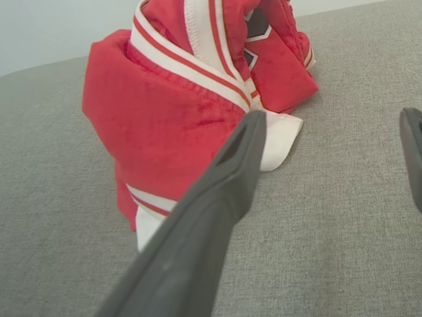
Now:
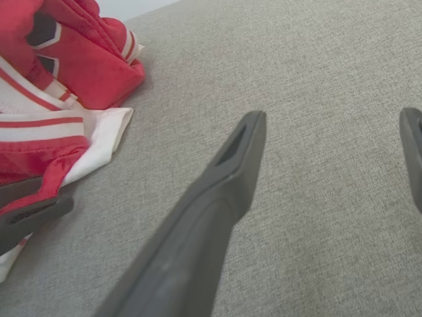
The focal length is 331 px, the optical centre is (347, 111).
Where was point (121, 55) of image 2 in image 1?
[304, 66]
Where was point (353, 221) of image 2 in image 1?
out of view
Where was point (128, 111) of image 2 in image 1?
[301, 121]
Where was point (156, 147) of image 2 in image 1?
[328, 166]
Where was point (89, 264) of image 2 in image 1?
[262, 269]
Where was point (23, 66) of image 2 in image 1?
[233, 63]
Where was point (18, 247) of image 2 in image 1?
hidden
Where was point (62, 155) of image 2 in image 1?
hidden
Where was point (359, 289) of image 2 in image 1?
out of view
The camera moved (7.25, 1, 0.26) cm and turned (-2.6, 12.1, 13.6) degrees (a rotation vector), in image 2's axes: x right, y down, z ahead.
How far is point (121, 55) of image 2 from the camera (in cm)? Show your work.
Match in image 1: (304, 66)
Lens distortion: small
Without the rotation = (304, 66) rotated by (2.6, -12.1, -13.6) degrees = (218, 68)
Shift in x = 218 - 121 = 97 px
Pixels from centre = 218 - 347 = -129 px
Depth = (focal length × move right - pixels from centre × move ahead) / shift = (331 × 7.25 - (-129) × 0.26) / 97 = (2399.75 - (-33.54)) / 97 = 2433.29 / 97 = 25.1 cm
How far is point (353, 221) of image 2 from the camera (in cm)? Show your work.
Match in image 1: out of view, so can't triangulate
Depth by eye ≈ 16.0 cm
